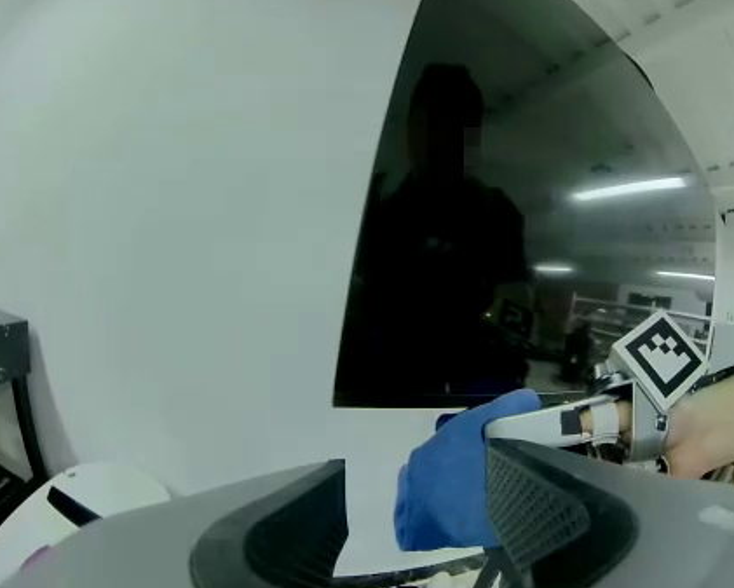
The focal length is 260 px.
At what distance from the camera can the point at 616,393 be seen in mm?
139

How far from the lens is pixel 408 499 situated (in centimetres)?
14.5

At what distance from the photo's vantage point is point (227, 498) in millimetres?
66

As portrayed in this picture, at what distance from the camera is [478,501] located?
13.4cm

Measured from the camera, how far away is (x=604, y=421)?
0.437 feet

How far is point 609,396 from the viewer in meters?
0.139

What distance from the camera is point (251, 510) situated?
0.062m

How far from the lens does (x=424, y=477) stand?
15.3 centimetres

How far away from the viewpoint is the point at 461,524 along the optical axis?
129 mm
